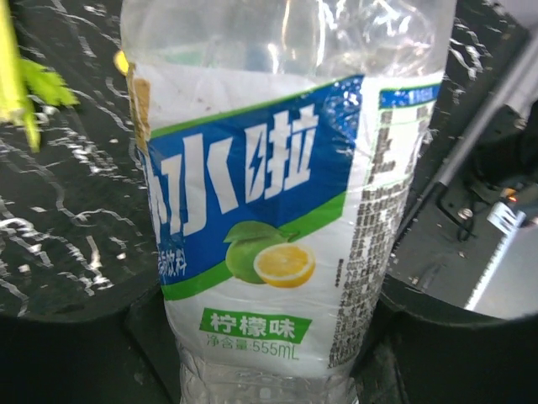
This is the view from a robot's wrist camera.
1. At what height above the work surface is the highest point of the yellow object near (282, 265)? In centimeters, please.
30.8 centimeters
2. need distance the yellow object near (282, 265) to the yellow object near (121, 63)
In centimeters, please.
39.2 centimeters
